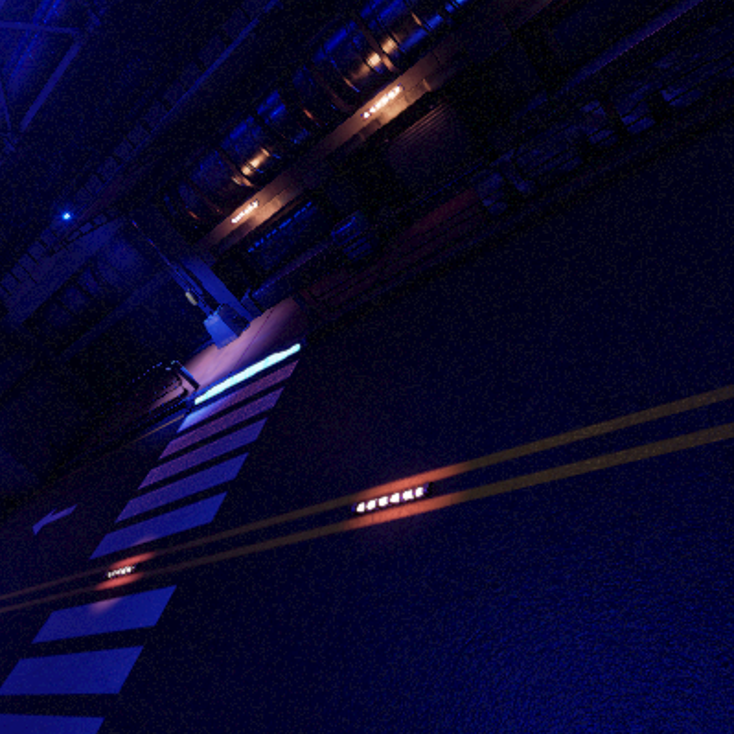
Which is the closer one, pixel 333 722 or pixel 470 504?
pixel 333 722

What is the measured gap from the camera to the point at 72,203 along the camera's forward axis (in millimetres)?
18347

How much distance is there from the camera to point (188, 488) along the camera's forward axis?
12.1m

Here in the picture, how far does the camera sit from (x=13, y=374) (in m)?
21.9

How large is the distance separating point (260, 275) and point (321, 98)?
6031mm

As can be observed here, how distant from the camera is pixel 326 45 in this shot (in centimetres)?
1446

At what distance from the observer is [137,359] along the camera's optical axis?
22.8 m

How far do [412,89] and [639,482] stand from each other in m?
11.6

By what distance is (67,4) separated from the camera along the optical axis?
43.5 feet

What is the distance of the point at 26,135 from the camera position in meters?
16.3

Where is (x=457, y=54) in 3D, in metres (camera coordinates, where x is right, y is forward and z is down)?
(1.87, 13.71, -6.93)

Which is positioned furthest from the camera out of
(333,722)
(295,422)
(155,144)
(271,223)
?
(271,223)

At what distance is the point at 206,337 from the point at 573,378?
632 inches

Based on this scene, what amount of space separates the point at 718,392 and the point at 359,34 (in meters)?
11.9

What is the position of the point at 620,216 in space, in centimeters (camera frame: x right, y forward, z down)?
(376, 968, -228)

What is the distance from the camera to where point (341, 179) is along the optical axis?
53.9 feet

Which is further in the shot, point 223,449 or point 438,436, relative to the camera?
point 223,449

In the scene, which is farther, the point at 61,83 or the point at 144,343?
the point at 144,343

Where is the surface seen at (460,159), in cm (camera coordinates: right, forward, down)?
(225, 1565, -527)

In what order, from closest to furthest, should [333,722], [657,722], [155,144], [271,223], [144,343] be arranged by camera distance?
[657,722] < [333,722] < [155,144] < [271,223] < [144,343]

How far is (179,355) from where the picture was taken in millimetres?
21913

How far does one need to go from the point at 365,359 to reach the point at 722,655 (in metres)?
8.01

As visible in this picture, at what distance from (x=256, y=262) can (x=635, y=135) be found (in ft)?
37.4
